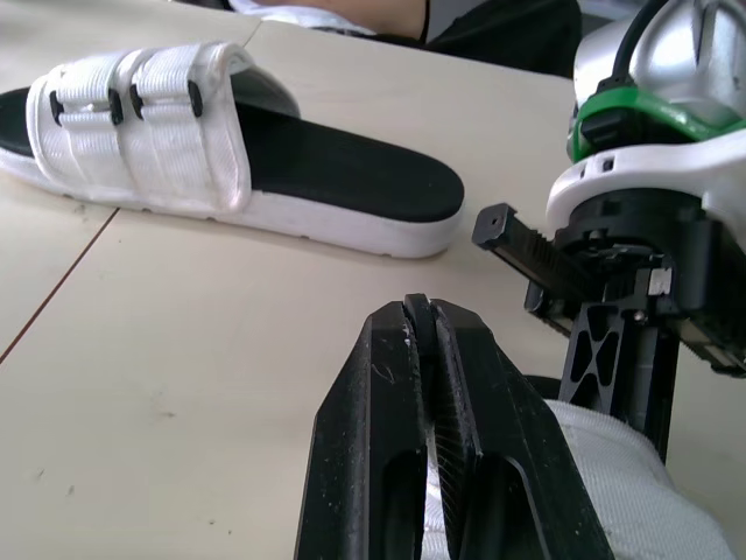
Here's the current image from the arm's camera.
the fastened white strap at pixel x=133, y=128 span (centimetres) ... 10.2
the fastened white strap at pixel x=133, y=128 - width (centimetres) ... 7.3
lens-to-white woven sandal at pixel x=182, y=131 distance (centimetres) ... 21.2
